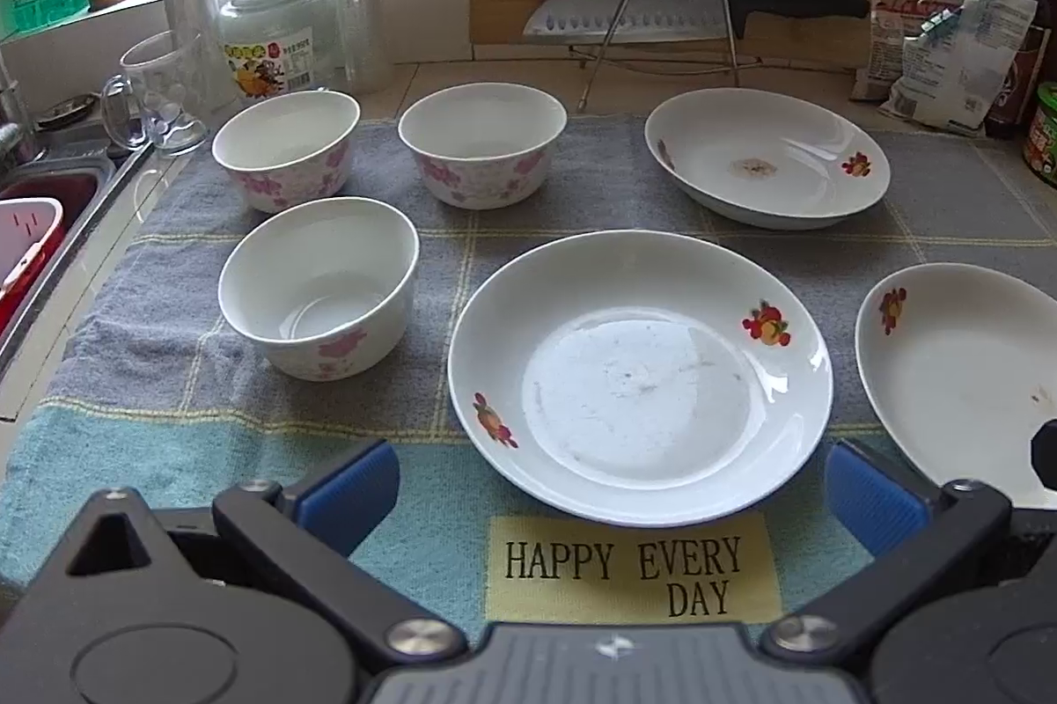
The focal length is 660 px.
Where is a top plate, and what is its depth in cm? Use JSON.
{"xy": [770, 159], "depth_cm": 49.0}
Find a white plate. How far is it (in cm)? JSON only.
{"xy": [619, 378], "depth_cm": 32.5}
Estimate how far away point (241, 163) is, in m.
0.407
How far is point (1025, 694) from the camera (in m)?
0.043
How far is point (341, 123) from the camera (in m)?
0.438
